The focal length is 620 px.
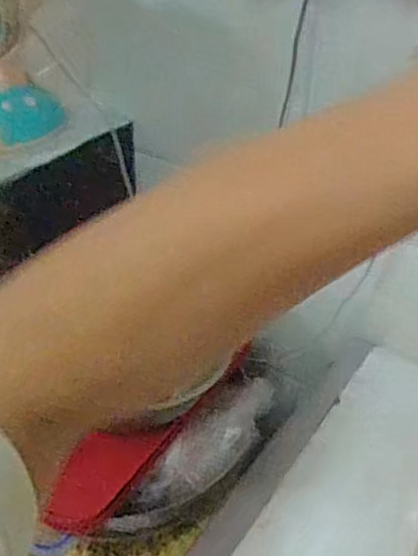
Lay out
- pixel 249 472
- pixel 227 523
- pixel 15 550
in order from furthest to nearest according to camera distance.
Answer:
pixel 249 472 > pixel 227 523 > pixel 15 550

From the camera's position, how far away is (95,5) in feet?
2.824

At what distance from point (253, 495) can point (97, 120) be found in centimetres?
55.0

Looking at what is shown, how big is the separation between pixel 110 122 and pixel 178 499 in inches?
20.22

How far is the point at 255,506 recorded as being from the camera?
61.3 cm

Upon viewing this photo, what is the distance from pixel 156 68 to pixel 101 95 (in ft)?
0.285

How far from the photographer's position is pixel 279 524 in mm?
593

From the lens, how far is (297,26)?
2.247 feet

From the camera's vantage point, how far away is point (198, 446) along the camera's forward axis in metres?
0.713

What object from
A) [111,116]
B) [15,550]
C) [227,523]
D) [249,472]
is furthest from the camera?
[111,116]

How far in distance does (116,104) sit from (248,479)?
1.827ft

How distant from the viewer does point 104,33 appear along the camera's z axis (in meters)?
0.874

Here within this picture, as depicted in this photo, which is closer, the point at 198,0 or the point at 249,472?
the point at 249,472

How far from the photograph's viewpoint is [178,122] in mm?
910

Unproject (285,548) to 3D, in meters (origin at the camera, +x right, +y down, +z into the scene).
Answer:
(0.071, 0.252, 0.572)

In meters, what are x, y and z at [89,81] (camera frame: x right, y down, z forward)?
(-0.172, -0.283, 0.900)

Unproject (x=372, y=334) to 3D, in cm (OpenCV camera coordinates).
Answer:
(21.8, 7.6, 82.3)

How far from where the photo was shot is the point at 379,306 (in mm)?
822

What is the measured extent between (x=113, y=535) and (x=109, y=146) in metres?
0.513

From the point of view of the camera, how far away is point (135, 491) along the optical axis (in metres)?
0.664

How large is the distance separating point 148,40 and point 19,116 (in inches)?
8.82

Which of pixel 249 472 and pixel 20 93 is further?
pixel 20 93

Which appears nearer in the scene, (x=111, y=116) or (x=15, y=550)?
(x=15, y=550)
